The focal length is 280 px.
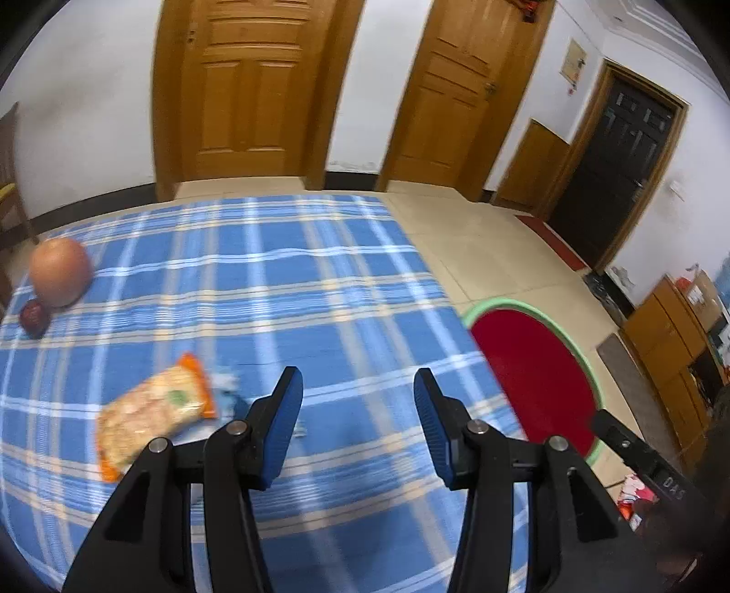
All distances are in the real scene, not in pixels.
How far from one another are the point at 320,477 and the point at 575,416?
1.153 ft

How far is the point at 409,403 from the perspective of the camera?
0.197 meters

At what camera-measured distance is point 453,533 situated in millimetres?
132

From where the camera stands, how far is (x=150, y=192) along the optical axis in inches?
44.14

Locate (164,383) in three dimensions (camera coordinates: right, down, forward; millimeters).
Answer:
(-125, 52, 140)

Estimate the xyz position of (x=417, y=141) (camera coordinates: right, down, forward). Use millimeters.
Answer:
(396, -1145, 1739)

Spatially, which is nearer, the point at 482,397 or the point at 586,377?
the point at 482,397

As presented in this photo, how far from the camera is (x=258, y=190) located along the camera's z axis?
1.447 m

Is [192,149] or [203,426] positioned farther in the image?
[192,149]

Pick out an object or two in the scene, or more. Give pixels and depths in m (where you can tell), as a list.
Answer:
- large round orange-brown fruit [59,273]
- blue plaid tablecloth [274,282]: 0.246 m
- orange snack packet [152,413]: 0.124 m

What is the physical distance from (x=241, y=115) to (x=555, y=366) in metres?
1.744

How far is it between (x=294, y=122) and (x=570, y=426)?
177.7 centimetres

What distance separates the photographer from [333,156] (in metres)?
1.444

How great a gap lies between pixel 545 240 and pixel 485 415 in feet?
8.016

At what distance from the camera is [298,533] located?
12.0 cm

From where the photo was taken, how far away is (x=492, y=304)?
0.319m

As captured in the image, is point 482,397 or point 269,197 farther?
point 269,197

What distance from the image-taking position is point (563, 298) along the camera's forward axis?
1456mm
